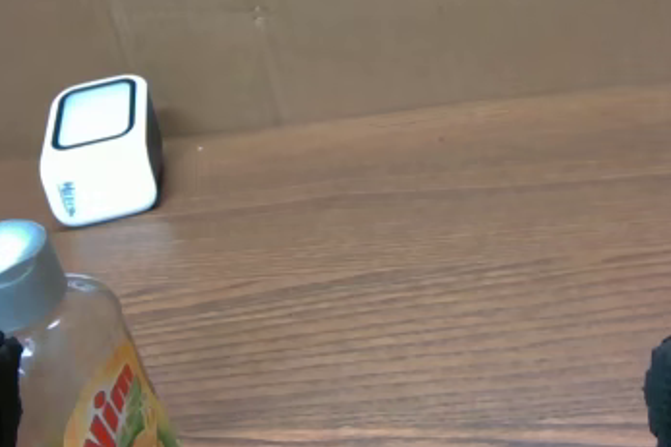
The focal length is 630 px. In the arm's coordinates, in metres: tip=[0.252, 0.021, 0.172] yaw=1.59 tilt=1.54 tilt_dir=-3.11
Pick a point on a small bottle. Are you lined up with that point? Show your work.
Small bottle: pixel (97, 438)
Going straight down, the gripper lands: below the image
Gap right in the image ≈ -0.103 m
Gap up in the image ≈ 0.073 m
Image right, in the arm's axes = (cos(yaw), sin(yaw)) = (cos(1.59), sin(1.59)) = (-0.019, 1.000)
Image up, in the arm's axes = (-sin(yaw), cos(yaw)) = (-1.000, -0.019)
Move = gap right · image right + gap up · image up = -0.103 · (-0.019, 1.000) + 0.073 · (-1.000, -0.019) = (-0.071, -0.104) m
Target = tip + move = (0.252, 0.021) + (-0.071, -0.104) = (0.181, -0.083) m
Distance to move = √((-0.071)² + (-0.104)²) = 0.126 m
Lined up (within 0.02 m)? 0.126 ≥ 0.02, so no
